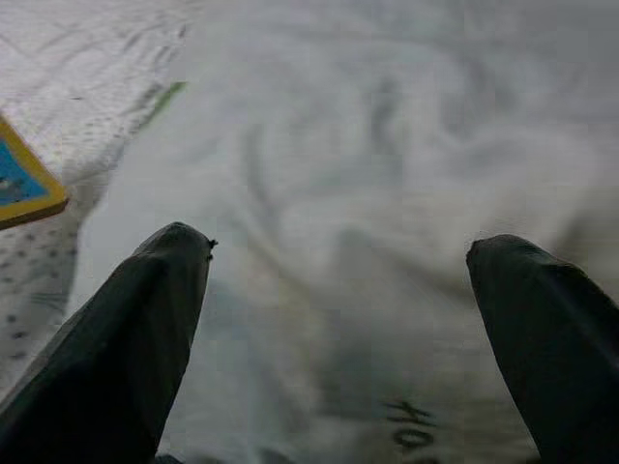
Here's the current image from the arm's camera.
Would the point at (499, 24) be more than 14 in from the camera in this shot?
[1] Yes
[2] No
2

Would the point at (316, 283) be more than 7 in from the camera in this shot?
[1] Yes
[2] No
2

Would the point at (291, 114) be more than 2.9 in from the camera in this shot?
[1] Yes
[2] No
1

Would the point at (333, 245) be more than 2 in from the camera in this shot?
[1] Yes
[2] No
1

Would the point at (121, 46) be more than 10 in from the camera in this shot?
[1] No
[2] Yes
2

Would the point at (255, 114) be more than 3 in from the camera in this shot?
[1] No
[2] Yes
2

